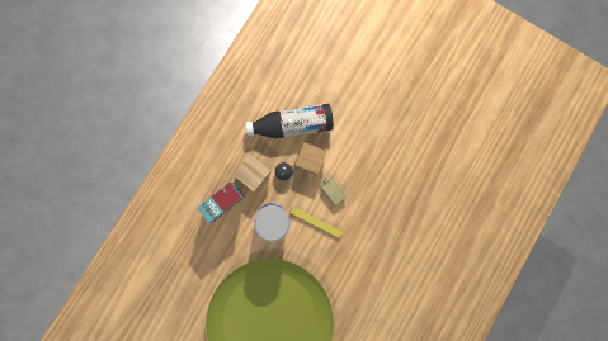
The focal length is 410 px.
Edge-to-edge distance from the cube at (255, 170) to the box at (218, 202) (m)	0.013
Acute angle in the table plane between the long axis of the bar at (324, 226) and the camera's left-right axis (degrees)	27
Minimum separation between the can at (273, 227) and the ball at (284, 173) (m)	0.049
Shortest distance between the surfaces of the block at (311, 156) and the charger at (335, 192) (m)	0.012
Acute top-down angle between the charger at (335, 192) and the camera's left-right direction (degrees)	53
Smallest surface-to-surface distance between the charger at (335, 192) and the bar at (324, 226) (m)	0.040
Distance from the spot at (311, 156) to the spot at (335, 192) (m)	0.093
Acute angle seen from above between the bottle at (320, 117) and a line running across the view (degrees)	9
